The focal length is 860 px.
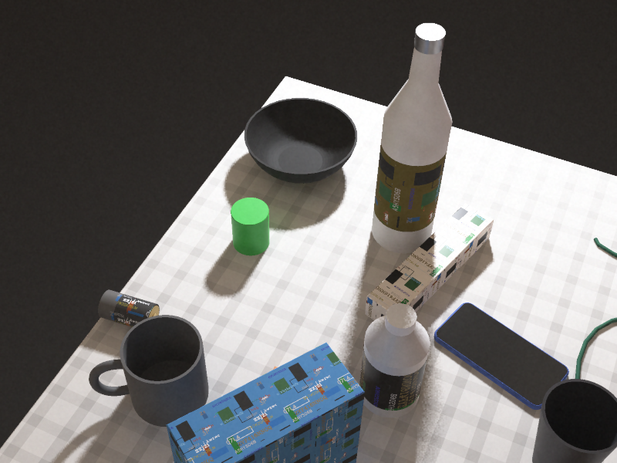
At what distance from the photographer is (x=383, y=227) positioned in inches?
41.16

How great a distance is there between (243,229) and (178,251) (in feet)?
0.31

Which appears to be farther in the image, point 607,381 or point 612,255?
point 612,255

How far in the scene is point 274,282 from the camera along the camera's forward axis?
1031mm

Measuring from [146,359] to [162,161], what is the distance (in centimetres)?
163.5

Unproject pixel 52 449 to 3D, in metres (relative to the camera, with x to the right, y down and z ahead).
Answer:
(-0.263, 0.224, 0.881)

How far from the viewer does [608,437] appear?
829 mm

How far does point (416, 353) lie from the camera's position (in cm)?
84.2

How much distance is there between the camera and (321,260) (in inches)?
41.53

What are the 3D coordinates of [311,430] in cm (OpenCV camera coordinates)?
(0.2, 16.1, 69.4)

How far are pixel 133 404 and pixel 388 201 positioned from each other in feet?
1.21

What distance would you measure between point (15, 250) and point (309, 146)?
4.432 ft

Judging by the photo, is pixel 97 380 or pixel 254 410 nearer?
pixel 254 410

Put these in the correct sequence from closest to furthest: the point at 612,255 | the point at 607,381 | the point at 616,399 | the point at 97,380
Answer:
the point at 616,399 < the point at 97,380 < the point at 607,381 < the point at 612,255

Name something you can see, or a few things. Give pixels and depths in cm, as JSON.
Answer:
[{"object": "box", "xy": [432, 262], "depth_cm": 100.9}, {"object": "cylinder", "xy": [250, 226], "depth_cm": 101.7}]

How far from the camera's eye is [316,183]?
114.4cm

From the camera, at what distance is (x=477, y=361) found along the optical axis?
0.95m

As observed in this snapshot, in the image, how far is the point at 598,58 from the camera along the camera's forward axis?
287.5cm
